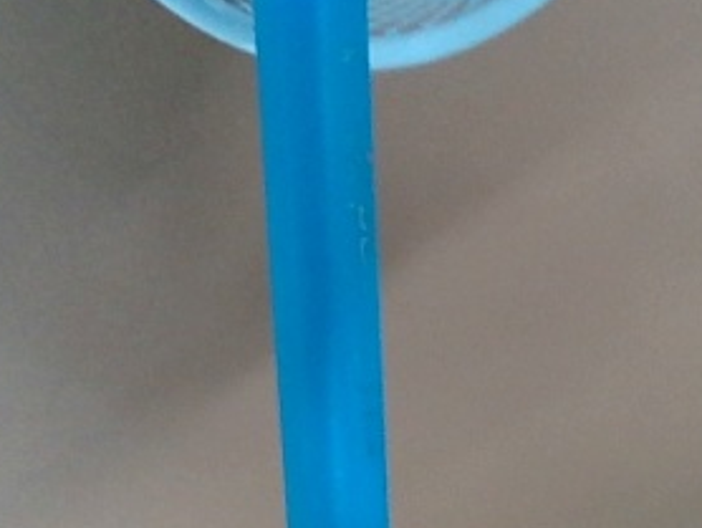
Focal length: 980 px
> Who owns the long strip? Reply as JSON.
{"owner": null, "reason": "can't tell from the photo"}
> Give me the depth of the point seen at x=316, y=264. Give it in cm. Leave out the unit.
12.3
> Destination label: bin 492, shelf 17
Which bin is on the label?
Bin 492
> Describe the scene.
A bright blue strip runs from the top of the photo to the bottom, near the middle. Behind its upper end is part of a round, pale blue rim with a ridged-looking inside. The background is a plain brownish-grey surface with soft shadows.
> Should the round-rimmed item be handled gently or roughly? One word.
Gently
